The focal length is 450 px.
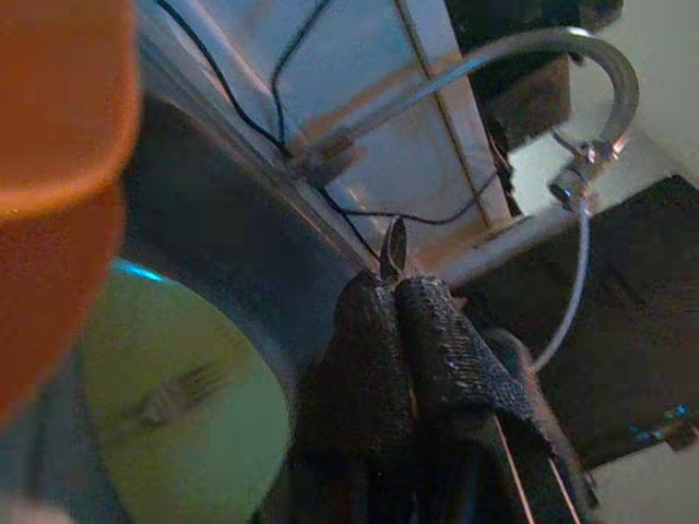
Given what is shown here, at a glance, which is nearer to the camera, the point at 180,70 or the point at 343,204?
the point at 180,70

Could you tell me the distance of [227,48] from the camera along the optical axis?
1.432 feet

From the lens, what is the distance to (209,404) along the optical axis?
35.4cm

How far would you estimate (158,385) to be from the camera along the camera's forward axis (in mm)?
334

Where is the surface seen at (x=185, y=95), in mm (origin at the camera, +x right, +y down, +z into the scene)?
(-140, -143, 370)

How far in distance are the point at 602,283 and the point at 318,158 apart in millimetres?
409

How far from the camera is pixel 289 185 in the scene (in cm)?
50.1

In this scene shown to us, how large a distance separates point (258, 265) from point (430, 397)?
49.8 centimetres

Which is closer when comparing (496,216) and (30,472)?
(30,472)

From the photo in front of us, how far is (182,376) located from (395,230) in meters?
0.288

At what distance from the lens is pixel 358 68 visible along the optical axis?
0.500 metres

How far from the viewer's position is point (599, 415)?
0.530 meters

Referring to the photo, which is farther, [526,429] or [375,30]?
[375,30]

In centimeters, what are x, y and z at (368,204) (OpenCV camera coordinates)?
(2.7, -9.6, 69.6)

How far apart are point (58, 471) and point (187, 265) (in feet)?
1.212

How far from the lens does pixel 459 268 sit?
67.0 cm

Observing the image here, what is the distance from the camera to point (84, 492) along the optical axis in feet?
0.462
